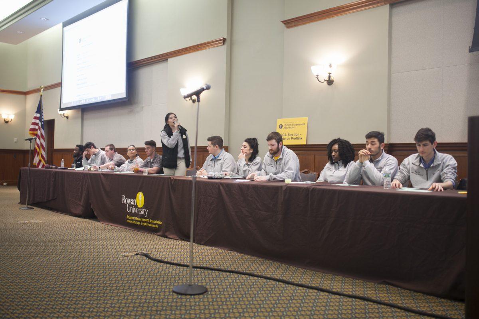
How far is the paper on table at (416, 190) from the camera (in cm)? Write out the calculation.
Edge pixels: (397, 189), (432, 191)
Real size ~ 22.5 cm
Size in pixels = sqrt((432 - 397)**2 + (191 - 189)**2) = 35 px
Focal length ~ 380 px
Depth = focal length * real size / size in pixels = 380 * 22.5 / 35 = 244.3 cm
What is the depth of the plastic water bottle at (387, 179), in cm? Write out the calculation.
Edge pixels: (386, 168), (387, 188)
Real size ~ 14.9 cm
Size in pixels = sqrt((387 - 386)**2 + (188 - 168)**2) = 20 px
Depth = focal length * real size / size in pixels = 380 * 14.9 / 20 = 283.1 cm
